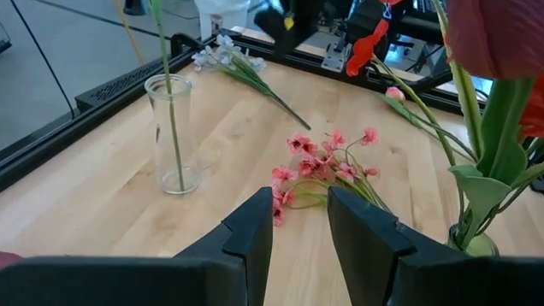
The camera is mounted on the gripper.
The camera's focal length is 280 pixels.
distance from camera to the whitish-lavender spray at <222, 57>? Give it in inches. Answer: about 25.0 inches
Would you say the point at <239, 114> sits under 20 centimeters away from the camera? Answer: no
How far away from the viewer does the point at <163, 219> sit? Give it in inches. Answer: about 13.1 inches
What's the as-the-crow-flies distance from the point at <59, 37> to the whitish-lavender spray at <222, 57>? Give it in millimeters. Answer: about 2816 millimeters
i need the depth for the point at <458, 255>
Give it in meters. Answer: about 0.060 meters
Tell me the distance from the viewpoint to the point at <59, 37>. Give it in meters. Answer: about 2.570 meters
